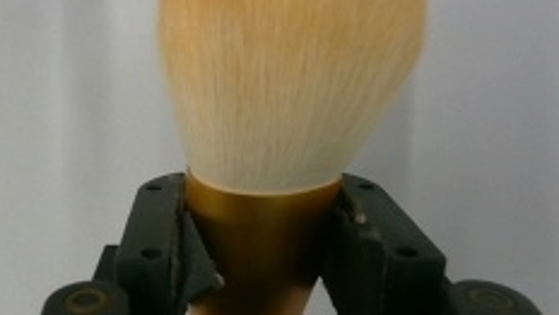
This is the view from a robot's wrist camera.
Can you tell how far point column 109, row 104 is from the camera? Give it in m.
approx. 0.128 m
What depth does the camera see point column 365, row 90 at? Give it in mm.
approx. 75 mm
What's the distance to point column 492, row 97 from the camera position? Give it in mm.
approx. 133 mm
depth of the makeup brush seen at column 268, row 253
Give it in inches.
approx. 3.3 in
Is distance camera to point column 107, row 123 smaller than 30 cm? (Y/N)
Y
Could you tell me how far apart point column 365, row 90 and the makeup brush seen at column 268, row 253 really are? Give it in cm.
approx. 3.0 cm
